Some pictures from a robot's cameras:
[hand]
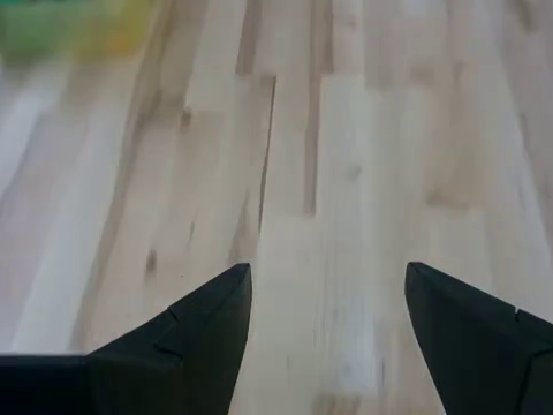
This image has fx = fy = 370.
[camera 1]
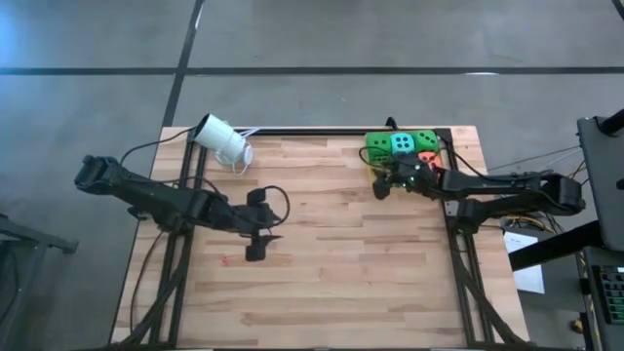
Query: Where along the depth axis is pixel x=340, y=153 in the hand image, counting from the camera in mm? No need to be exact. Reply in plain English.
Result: 324 mm from the camera.
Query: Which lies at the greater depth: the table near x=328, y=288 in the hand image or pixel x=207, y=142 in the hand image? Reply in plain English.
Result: I'd go with pixel x=207, y=142 in the hand image.
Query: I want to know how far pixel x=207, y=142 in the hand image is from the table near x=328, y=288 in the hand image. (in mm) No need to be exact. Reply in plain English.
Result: Around 171 mm.
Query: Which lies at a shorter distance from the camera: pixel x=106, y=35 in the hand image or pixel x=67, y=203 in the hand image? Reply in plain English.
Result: The closer one is pixel x=67, y=203 in the hand image.
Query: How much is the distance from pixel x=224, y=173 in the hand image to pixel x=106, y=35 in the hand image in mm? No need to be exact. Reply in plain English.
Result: I'd say 200 mm.
